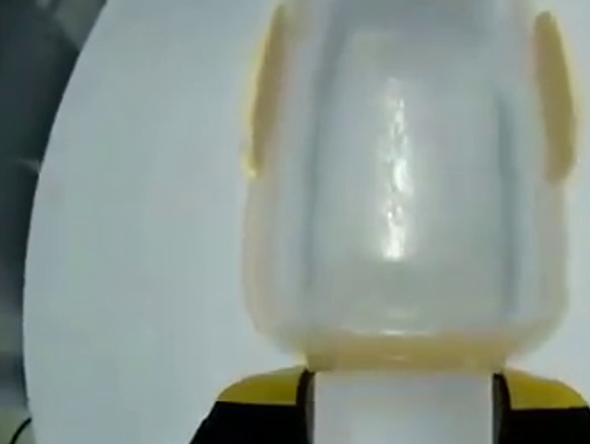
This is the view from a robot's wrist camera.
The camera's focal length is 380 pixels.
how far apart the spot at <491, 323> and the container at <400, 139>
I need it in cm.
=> 10.6 centimetres.
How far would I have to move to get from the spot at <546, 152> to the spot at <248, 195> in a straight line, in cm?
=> 16.4 centimetres.
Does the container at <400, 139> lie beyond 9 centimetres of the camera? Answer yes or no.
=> Yes.
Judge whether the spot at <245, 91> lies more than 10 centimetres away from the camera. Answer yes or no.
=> Yes.
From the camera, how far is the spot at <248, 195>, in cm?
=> 20.7 centimetres.
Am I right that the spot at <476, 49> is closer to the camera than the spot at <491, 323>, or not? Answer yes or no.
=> No.
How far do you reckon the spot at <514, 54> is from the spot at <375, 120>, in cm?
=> 9.5 centimetres.
